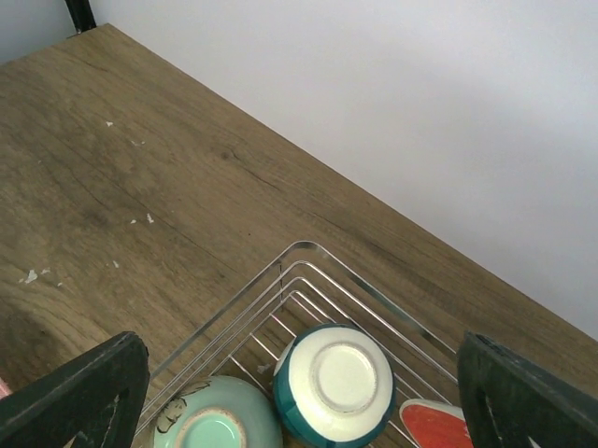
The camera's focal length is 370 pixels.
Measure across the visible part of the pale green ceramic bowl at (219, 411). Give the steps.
Actual size ≈ 9.4 cm
Edges: (161, 412), (273, 412)
Apparent size = 273 - 161 = 112 px
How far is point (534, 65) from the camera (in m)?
0.313
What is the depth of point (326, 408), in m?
0.290
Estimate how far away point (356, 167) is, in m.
0.523
